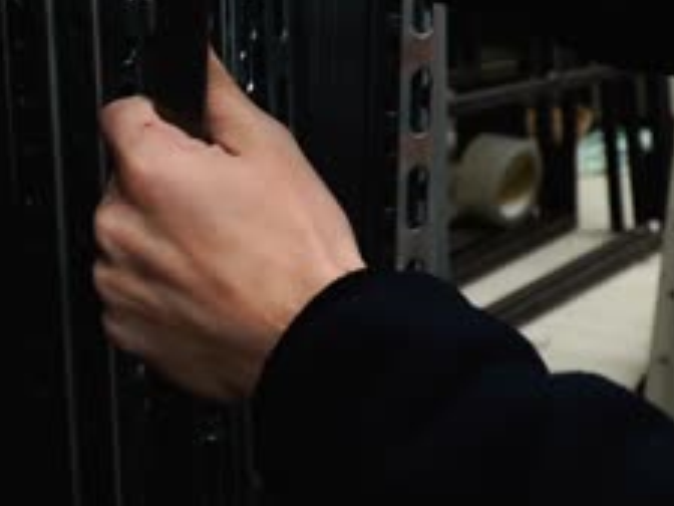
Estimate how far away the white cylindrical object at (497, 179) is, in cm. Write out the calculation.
Endpoints: (499, 134), (499, 226)
Physical size ≈ 22.6 cm
Apparent size = 226 − 134 = 92 px
Focal length ≈ 1170 px
Distance from the camera = focal length × physical size / apparent size = 1170 × 22.6 / 92 = 287.4 cm
